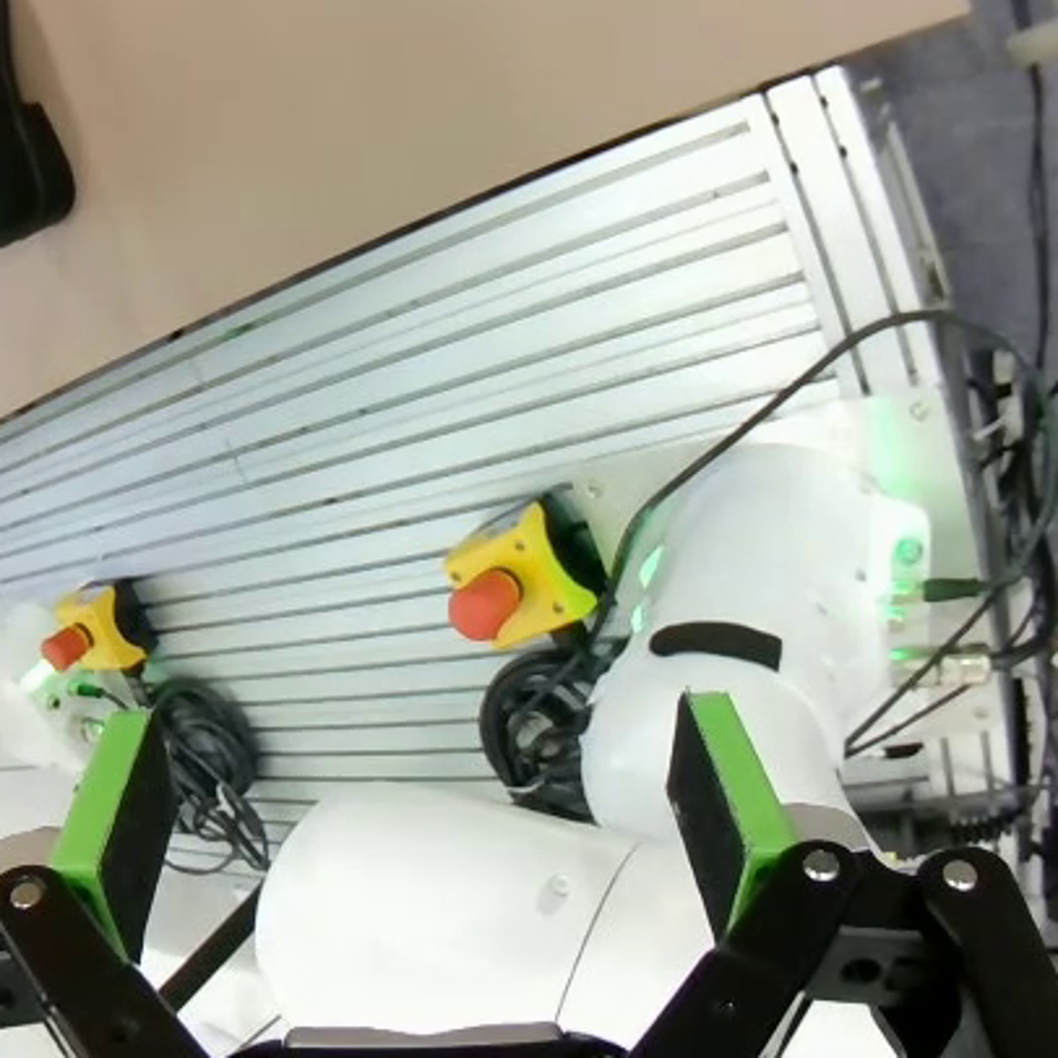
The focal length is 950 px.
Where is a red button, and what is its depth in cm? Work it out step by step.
Location: (491, 598)
Endpoints: (459, 631), (512, 577)
Size in pixels = √((512 − 459)² + (631 − 577)²) = 76 px
Physical size ≈ 4.8 cm
Distance = focal length × physical size / size in pixels = 950 × 4.8 / 76 = 60.0 cm
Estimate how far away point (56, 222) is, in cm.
56.5
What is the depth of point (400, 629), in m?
0.76
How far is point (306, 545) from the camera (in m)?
0.78
